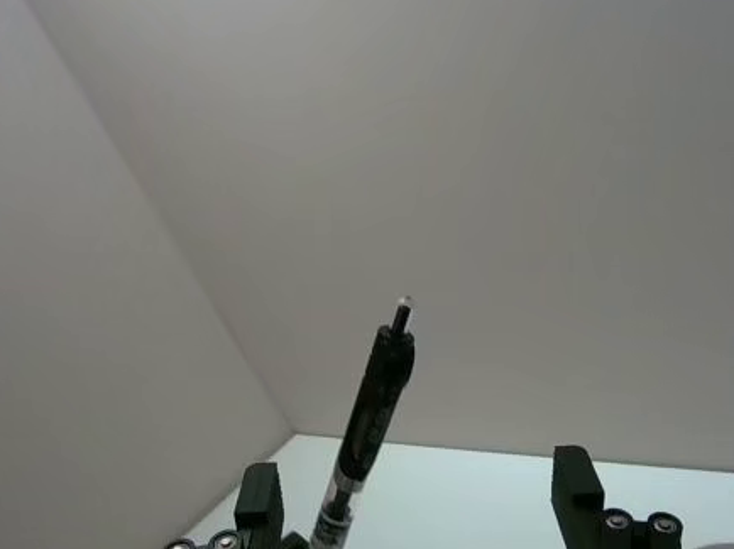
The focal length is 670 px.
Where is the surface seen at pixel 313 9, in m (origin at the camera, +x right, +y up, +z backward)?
(-0.044, 0.221, -0.556)

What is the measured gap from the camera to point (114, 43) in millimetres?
760

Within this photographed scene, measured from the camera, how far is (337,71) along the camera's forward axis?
57.5 centimetres

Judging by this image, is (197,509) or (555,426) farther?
(197,509)

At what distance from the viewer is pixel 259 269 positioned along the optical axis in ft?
2.66

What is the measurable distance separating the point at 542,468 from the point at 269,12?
51.3 cm

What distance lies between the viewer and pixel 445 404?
742 mm

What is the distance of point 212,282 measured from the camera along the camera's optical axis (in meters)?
0.90

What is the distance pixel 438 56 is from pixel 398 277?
24.3 centimetres

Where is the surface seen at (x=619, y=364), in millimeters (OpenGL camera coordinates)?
(221, -78, -570)

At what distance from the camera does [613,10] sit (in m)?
0.41

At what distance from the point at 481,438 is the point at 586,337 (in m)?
0.22

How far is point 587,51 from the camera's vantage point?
17.27 inches

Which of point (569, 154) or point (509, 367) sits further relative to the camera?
point (509, 367)

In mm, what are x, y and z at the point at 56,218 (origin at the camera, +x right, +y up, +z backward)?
(-378, 68, -831)

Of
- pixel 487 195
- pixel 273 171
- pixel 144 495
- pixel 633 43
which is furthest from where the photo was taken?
pixel 144 495

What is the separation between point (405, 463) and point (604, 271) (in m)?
0.39

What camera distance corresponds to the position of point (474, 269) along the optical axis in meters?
0.61

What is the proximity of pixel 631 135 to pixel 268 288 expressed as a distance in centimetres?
49.2

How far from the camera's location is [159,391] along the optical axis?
35.86 inches

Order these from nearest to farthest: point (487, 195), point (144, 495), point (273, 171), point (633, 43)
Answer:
point (633, 43) < point (487, 195) < point (273, 171) < point (144, 495)

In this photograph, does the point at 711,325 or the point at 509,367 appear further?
the point at 509,367

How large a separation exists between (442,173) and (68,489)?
0.60m
